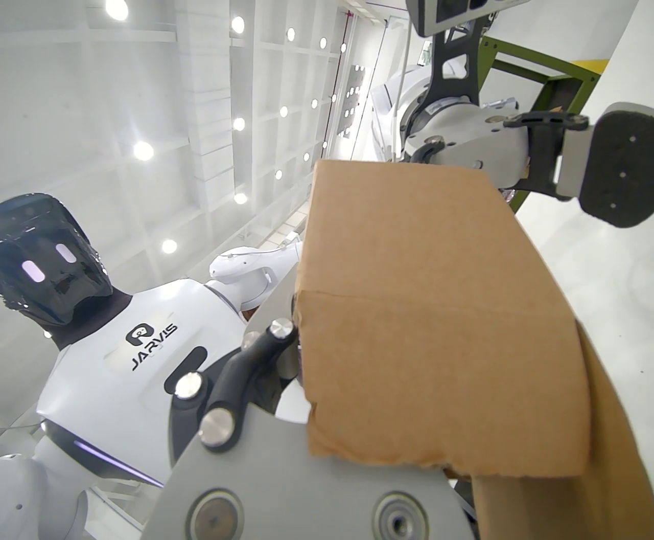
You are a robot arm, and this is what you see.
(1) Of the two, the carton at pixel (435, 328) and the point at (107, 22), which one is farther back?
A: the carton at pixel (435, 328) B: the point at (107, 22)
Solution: B
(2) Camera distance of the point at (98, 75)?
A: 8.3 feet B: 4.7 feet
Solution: A
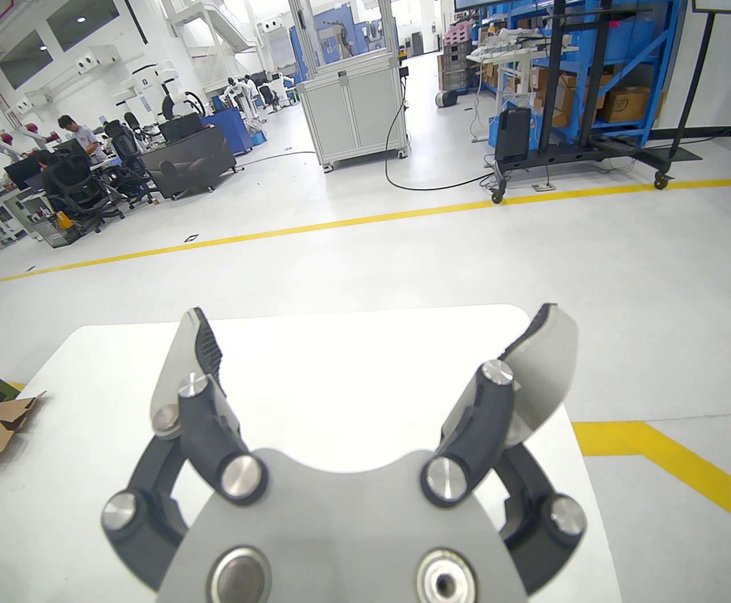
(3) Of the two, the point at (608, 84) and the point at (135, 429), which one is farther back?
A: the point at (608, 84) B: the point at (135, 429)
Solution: A
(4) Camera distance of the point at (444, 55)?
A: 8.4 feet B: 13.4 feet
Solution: B
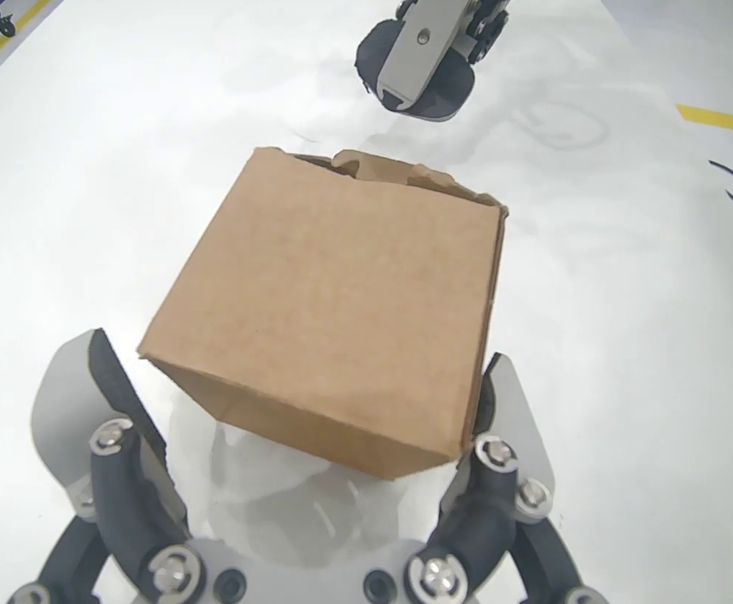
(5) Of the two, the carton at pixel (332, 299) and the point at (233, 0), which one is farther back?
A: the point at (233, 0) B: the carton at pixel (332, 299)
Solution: A
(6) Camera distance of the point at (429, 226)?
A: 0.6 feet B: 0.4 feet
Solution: B
